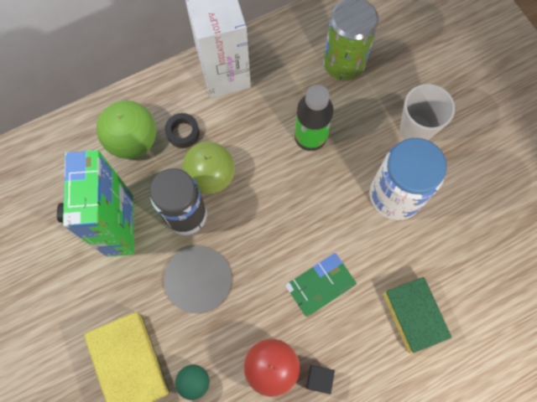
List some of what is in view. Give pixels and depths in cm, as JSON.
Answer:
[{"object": "ball", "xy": [192, 382], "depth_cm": 70.9}, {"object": "coaster", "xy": [197, 280], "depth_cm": 78.6}]

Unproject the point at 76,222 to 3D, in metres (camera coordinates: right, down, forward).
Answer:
(-0.214, 0.024, 0.632)

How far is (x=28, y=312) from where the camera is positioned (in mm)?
778

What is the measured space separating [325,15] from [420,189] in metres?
0.376

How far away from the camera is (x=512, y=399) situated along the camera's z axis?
744 millimetres

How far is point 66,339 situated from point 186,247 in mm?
203

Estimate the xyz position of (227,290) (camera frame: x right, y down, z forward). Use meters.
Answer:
(-0.056, 0.124, 0.782)

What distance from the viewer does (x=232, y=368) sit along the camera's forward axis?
756mm

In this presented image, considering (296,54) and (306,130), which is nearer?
(306,130)

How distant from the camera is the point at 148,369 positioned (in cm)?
72.7

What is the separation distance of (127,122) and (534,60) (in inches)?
24.97

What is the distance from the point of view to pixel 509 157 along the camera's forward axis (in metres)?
0.843

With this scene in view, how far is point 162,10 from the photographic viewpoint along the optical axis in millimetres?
1143

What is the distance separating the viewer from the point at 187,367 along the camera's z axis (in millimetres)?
725

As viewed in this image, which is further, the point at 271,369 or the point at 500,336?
the point at 500,336

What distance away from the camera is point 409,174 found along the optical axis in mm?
697

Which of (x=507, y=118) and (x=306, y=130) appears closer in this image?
(x=306, y=130)

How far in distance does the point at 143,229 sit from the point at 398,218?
0.363m
